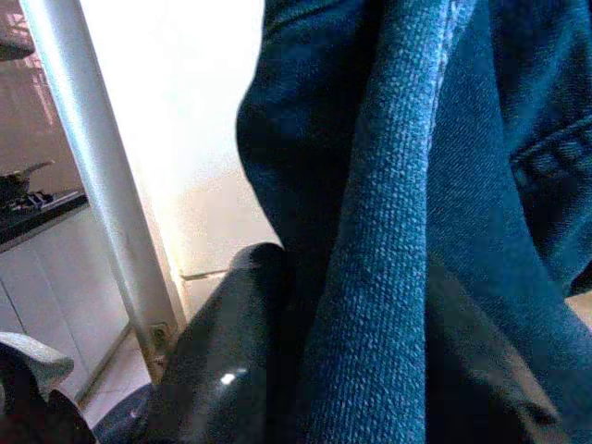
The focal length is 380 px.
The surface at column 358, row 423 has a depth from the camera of 5.4 centimeters.
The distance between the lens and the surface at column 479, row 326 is 6.2 centimeters.
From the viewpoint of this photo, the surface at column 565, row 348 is 9.3 centimeters away.
